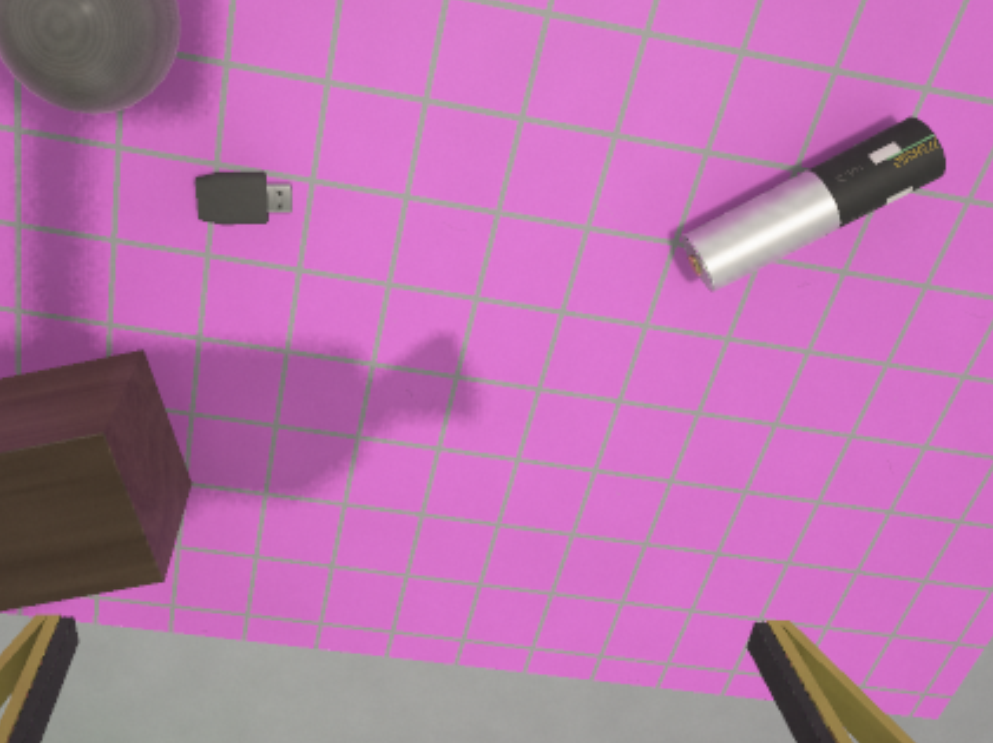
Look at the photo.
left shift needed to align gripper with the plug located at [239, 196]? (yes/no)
Yes
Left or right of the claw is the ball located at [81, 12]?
left
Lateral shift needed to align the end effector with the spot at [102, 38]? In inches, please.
2.5 left
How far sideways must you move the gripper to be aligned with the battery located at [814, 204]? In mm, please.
113 right
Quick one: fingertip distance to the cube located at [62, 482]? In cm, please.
13.5
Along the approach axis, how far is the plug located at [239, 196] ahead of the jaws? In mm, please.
142
